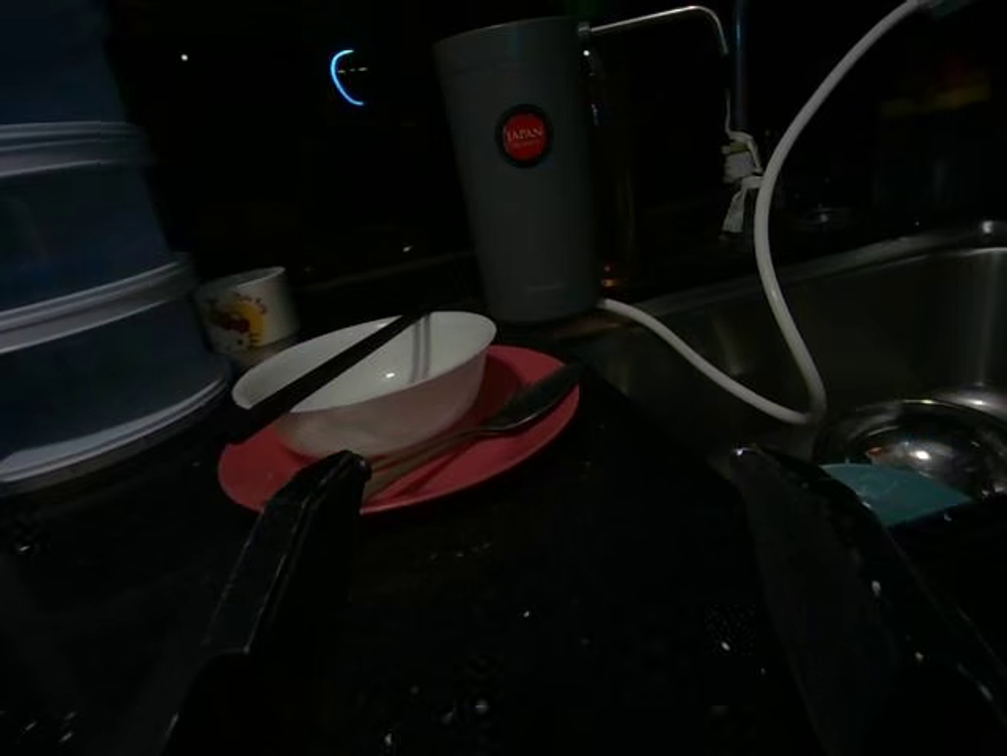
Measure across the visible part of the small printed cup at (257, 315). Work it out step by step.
Real size ≈ 7.7 cm
Edges: (207, 329), (293, 306)
Size in pixels = √((293 − 207)² + (329 − 306)²) = 89 px
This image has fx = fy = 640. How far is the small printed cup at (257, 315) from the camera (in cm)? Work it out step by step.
Distance = focal length × real size / size in pixels = 640 × 7.7 / 89 = 55.4 cm
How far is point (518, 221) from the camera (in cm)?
52.9
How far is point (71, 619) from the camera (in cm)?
26.8
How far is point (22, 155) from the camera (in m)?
0.385
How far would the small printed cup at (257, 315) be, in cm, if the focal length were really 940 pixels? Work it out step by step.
Distance = focal length × real size / size in pixels = 940 × 7.7 / 89 = 81.3 cm
